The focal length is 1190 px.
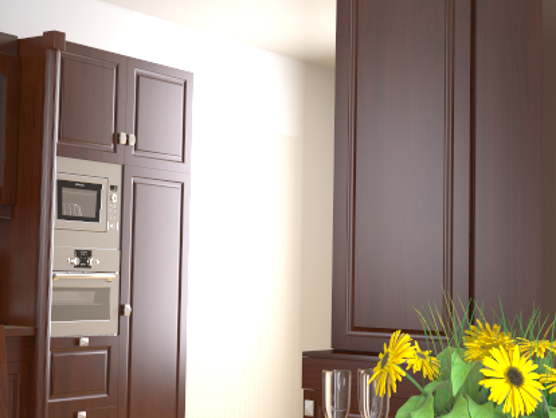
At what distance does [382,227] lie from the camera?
403 centimetres

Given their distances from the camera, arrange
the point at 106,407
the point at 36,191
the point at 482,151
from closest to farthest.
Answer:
the point at 482,151, the point at 36,191, the point at 106,407

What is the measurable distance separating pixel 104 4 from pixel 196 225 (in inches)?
54.7

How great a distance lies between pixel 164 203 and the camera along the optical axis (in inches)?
219

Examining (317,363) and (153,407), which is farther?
(153,407)

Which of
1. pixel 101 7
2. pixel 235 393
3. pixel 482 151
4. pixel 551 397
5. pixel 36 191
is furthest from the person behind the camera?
pixel 235 393

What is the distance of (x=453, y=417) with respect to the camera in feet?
4.75

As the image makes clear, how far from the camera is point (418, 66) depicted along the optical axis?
399 centimetres

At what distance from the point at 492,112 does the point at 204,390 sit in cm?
339

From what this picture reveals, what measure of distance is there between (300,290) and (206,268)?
1.03 metres

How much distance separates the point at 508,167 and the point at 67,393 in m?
2.19

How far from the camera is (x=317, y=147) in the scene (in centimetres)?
786

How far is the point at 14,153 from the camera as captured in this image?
16.1 ft

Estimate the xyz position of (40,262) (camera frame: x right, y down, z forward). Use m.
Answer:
(-0.97, 0.22, 4.79)

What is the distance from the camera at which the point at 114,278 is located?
17.3 ft

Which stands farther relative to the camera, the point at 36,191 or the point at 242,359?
the point at 242,359

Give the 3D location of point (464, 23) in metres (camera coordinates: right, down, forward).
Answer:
(0.60, -0.60, 3.91)

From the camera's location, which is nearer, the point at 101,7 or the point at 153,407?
the point at 153,407

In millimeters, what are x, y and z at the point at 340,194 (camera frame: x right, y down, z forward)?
(212, -52, 4123)

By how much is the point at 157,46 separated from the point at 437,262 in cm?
299

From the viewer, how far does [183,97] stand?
5706 mm

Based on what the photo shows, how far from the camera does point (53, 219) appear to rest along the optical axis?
4.82m

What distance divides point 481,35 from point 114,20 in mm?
2748
